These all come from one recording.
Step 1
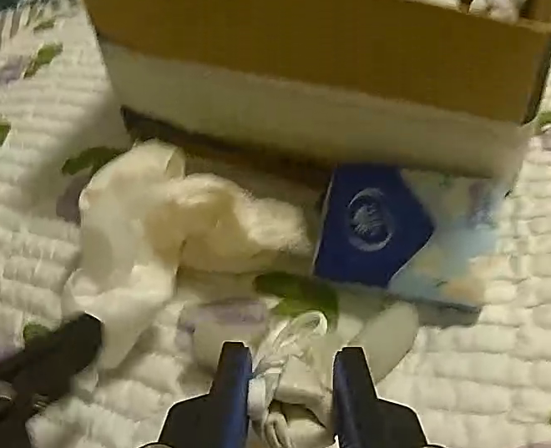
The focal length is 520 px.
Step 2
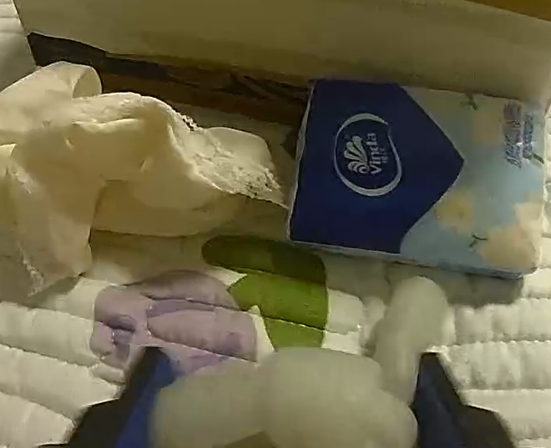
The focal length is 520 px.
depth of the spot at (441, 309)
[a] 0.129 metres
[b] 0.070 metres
[a] 0.129 metres
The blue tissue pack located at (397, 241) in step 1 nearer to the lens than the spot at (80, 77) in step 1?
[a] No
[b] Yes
[b] Yes
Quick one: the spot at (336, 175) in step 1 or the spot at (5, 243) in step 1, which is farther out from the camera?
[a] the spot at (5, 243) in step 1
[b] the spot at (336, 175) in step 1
[a] the spot at (5, 243) in step 1
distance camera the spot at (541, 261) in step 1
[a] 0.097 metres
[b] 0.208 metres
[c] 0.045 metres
[b] 0.208 metres
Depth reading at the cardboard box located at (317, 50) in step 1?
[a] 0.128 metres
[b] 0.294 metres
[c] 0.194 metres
[c] 0.194 metres
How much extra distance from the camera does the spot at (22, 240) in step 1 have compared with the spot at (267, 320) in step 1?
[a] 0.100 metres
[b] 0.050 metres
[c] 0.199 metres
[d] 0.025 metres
[b] 0.050 metres
